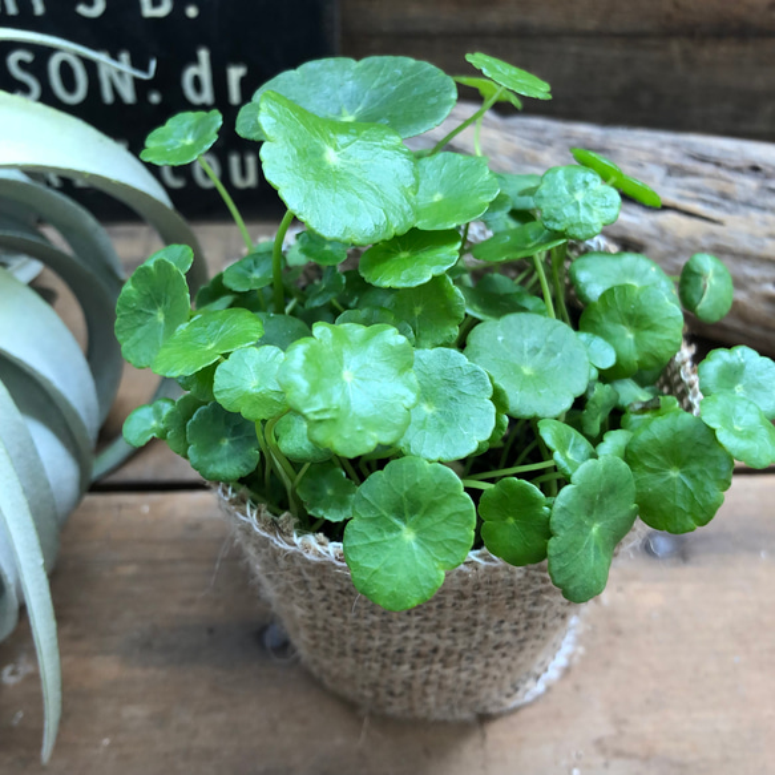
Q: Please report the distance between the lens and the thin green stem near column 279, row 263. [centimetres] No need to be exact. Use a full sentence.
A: As far as I can tell, the thin green stem near column 279, row 263 is 28 cm from the camera.
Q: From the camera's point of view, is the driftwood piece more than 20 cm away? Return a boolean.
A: true
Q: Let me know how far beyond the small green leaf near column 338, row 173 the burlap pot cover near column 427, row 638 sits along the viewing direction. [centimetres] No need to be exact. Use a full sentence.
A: Taking the small green leaf near column 338, row 173 as the reference, the burlap pot cover near column 427, row 638 is farther away by 5 cm.
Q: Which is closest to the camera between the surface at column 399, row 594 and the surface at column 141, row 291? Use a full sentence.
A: Looking at the surface at column 399, row 594 and the surface at column 141, row 291, what sits nearer the lens is the surface at column 399, row 594.
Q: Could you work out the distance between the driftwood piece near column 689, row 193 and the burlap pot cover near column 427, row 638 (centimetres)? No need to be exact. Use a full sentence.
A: The distance separating the driftwood piece near column 689, row 193 and the burlap pot cover near column 427, row 638 is roughly 19 cm.
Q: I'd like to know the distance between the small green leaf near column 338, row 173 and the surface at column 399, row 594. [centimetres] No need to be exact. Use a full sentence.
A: As the crow flies, the small green leaf near column 338, row 173 to the surface at column 399, row 594 is 9 cm.
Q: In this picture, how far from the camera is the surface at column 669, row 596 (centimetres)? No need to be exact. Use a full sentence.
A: The surface at column 669, row 596 sits 36 cm from the camera.
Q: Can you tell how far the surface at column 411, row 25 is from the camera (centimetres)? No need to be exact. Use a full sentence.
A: The distance from the camera to the surface at column 411, row 25 is 47 cm.
